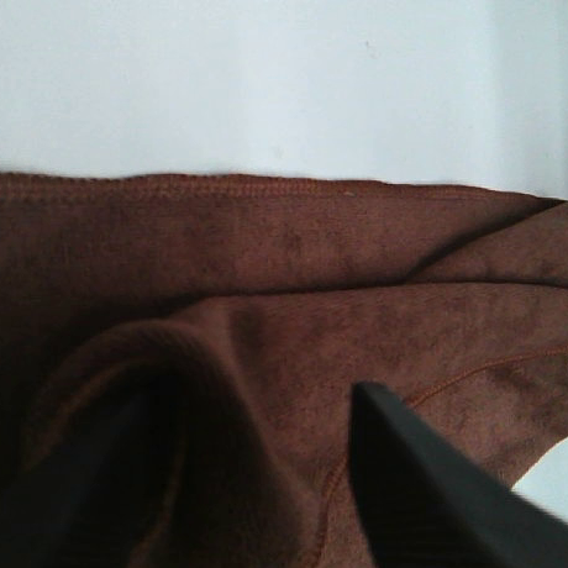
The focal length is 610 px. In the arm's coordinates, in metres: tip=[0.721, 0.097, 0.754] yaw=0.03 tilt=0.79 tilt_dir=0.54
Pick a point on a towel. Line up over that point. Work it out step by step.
Towel: at (225, 273)
Where the gripper would land: (245, 429)
Error right in the picture ~ 0.023 m (measured in the arm's xy plane; from this camera angle, the point appears left of the landing spot)
Error up in the picture ~ 0.030 m
Picture right, in the arm's axes = (cos(yaw), sin(yaw)) = (cos(0.03), sin(0.03)) = (1.000, 0.030)
Picture up, in the arm's axes = (-sin(yaw), cos(yaw)) = (-0.030, 1.000)
Move = error right * picture right + error up * picture up = 0.023 * (1.000, 0.030) + 0.030 * (-0.030, 1.000) = (0.022, 0.031) m
Goal = tip + move = (0.721, 0.097) + (0.022, 0.031) = (0.743, 0.128) m
Length of the move = sqrt(0.022**2 + 0.031**2) = 0.038 m
Lined up before the move (within 0.02 m)? 0.038 >= 0.02, so no
